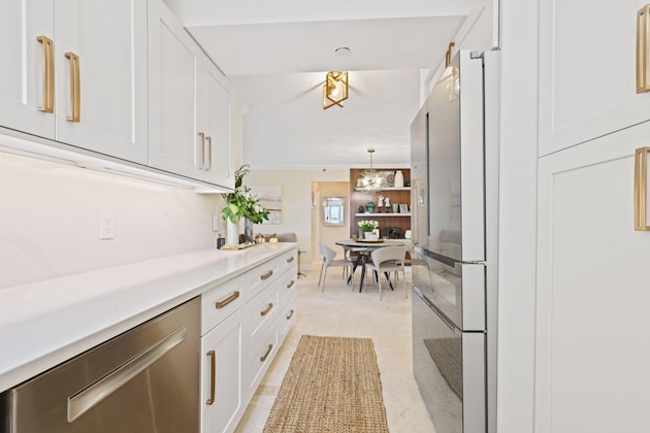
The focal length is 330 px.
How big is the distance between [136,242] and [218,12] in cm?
131

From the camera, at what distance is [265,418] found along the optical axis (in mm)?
1848

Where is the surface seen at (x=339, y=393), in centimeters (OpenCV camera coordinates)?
(10, 114, 213)

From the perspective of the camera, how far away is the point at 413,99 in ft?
13.9

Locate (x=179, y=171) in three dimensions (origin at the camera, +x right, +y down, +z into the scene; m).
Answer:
(-0.75, -0.23, 1.69)

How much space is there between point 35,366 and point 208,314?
28.9 inches

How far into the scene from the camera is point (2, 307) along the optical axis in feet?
2.88

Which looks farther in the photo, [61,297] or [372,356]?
[372,356]

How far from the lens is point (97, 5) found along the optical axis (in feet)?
3.66

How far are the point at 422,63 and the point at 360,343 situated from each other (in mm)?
2358

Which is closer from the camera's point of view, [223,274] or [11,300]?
[11,300]

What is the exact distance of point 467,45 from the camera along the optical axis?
1708 millimetres

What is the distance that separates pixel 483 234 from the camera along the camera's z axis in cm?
131

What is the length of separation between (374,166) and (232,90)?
5.50 meters

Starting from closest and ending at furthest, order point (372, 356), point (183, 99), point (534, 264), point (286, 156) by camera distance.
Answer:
point (534, 264)
point (183, 99)
point (372, 356)
point (286, 156)

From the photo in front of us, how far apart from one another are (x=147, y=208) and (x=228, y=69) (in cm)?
115

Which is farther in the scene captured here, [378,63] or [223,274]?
[378,63]

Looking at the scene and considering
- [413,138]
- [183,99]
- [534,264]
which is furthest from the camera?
[413,138]

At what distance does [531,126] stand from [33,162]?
1.83m

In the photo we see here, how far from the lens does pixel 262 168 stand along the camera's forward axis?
7.85 m

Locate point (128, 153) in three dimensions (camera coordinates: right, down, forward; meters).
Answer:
(-0.76, -0.25, 1.28)

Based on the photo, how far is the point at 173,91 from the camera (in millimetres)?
1643

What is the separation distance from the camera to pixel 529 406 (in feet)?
3.88
